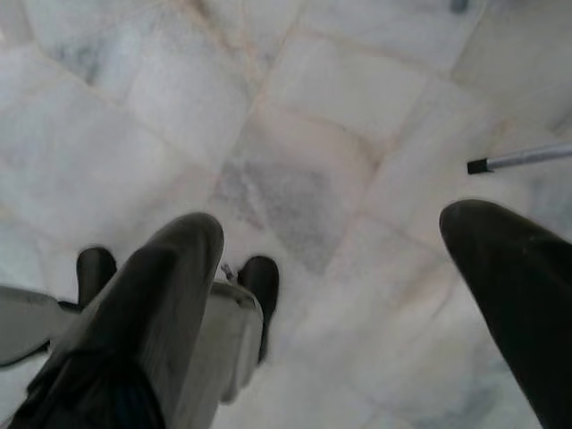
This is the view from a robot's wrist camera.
> distance from the point at (55, 281) to the marble floor at pixel (304, 115) in m?
about 0.547 metres
> need distance the point at (138, 72) to the point at (549, 214)
(in m)
about 0.771 metres
> How far is the point at (549, 214) from me, looking through this camera in m?
about 0.620 metres
> Checking: how far is the point at (39, 177) from the point at (189, 40) in m?
about 0.375 metres
> How far from the camera would you say the marble floor at pixel (304, 115) is in m?
about 0.643 metres
> depth from camera for the point at (39, 177)
(in m)
about 0.669 metres
> Tell me the distance from the viewpoint to the point at (189, 40). (in m)
about 0.655 metres
